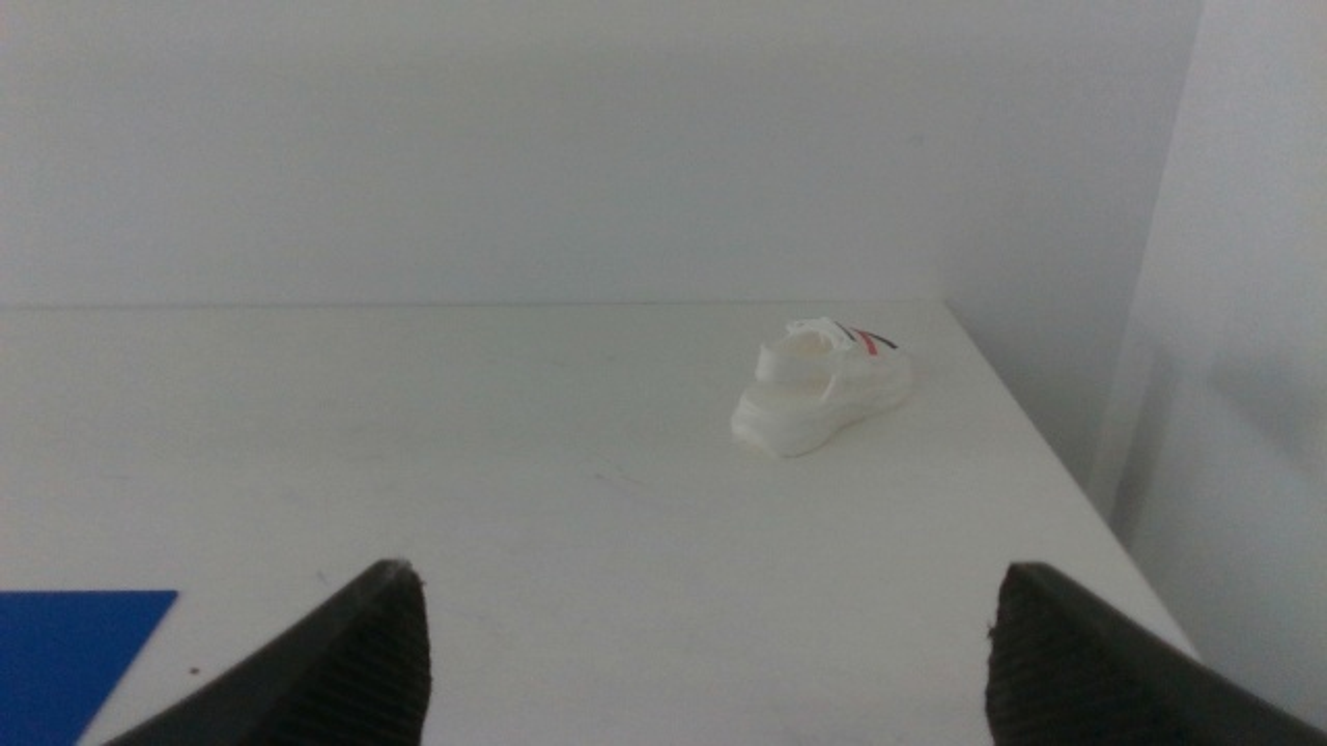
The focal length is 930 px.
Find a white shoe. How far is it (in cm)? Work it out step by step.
Position in the image: (832, 371)
Opposite edges: (802, 452), (848, 328)
Apparent size = √((848 - 802)² + (452 - 328)²) = 132 px
True size ≈ 6.9 cm
Depth = focal length · true size / apparent size = 930 · 6.9 / 132 = 48.6 cm
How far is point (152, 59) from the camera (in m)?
0.576
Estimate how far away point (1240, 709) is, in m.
0.082
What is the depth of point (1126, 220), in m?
0.645
